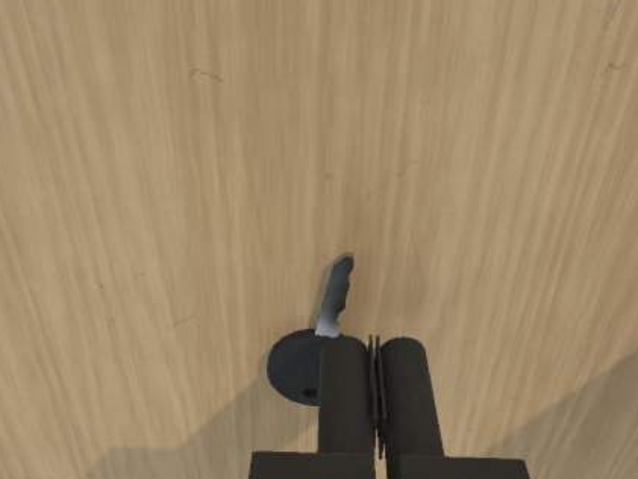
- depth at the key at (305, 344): 14.1 centimetres
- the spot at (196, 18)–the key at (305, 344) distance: 7.8 centimetres
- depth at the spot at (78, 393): 15.9 centimetres
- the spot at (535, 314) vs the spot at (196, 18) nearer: the spot at (196, 18)
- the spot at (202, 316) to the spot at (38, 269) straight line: 4.0 centimetres
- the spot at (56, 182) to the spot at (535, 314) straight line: 11.3 centimetres
